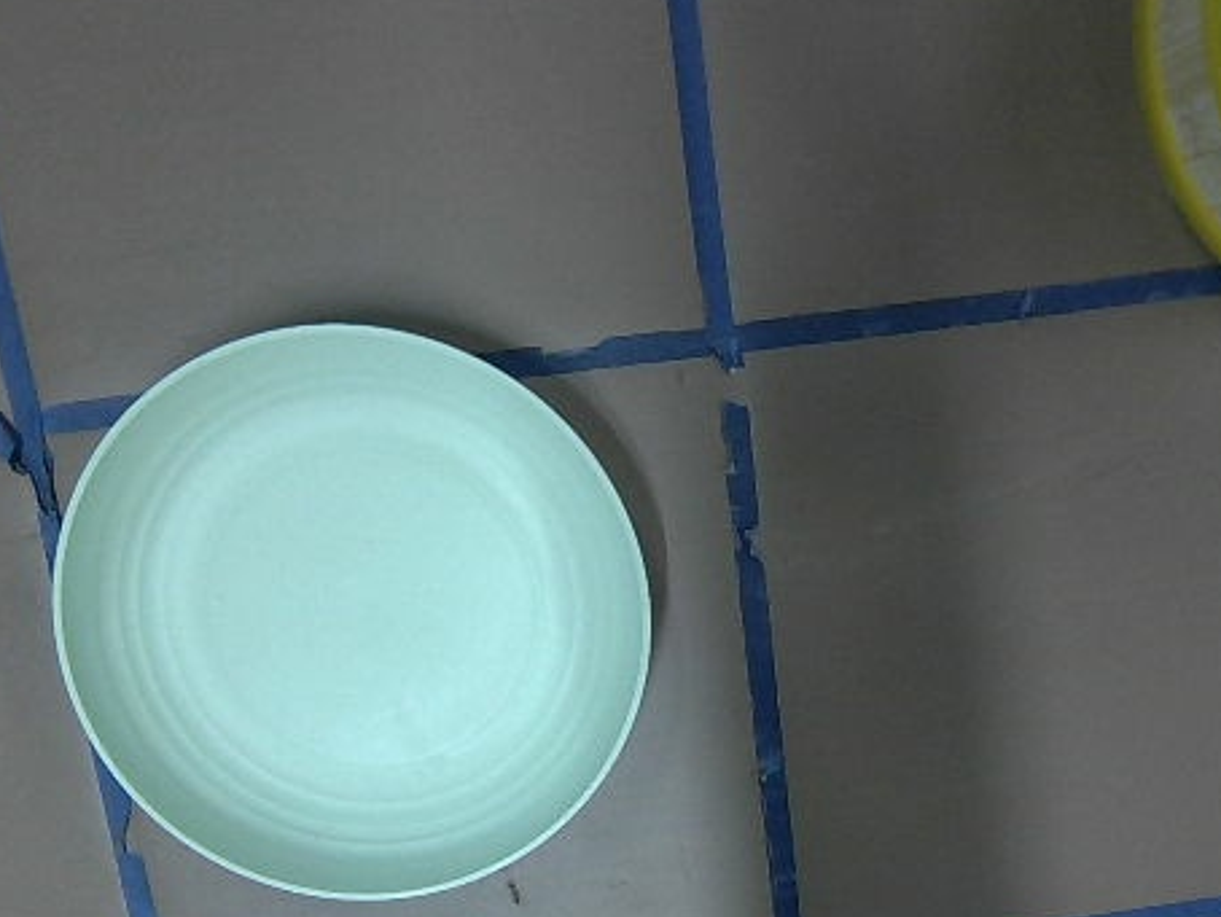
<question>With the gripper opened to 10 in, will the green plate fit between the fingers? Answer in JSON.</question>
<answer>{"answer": true}</answer>
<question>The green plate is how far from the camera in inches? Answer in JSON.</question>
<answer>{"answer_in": 17.3}</answer>
